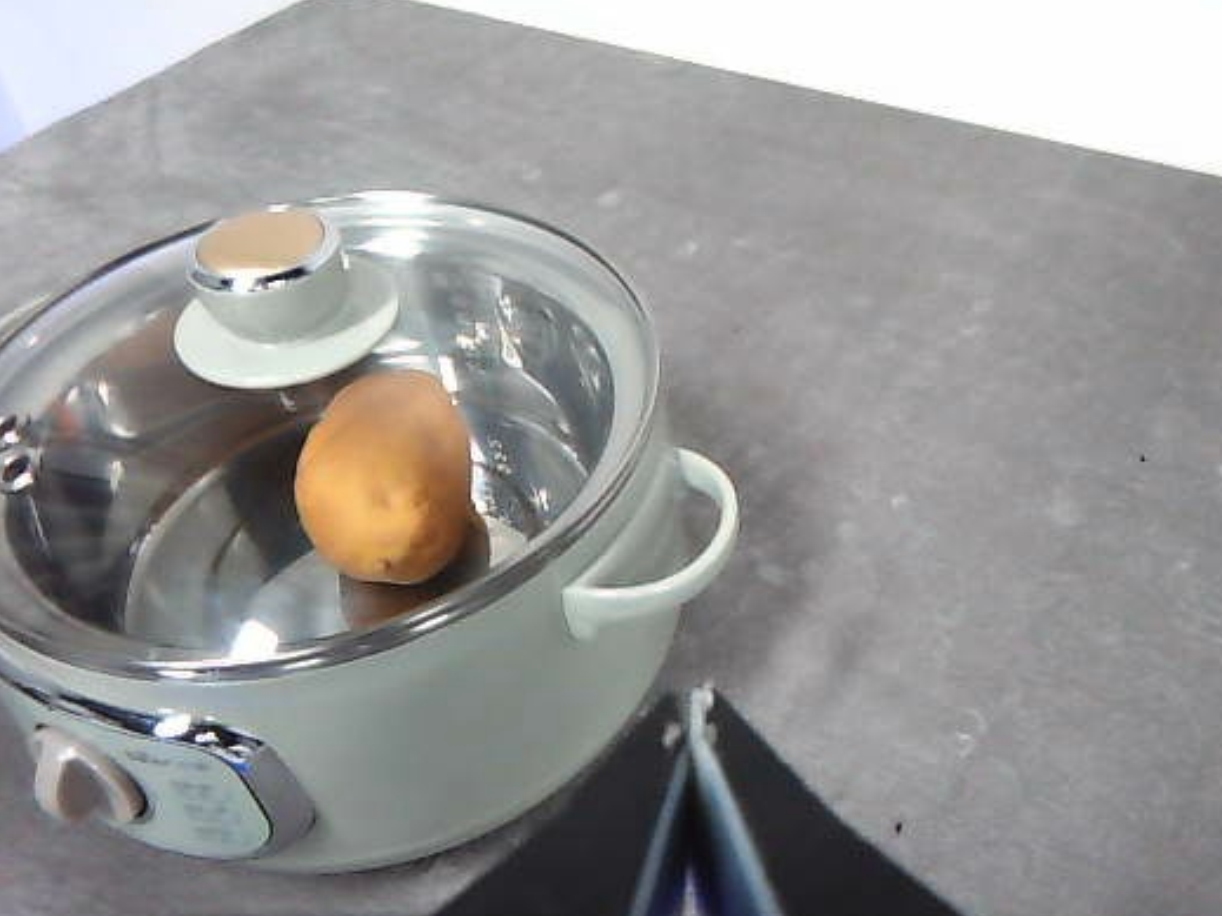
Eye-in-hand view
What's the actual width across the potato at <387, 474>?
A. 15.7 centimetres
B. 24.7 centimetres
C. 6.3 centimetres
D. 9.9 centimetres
C
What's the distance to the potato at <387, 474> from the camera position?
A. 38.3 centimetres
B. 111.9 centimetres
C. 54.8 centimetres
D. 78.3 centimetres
A
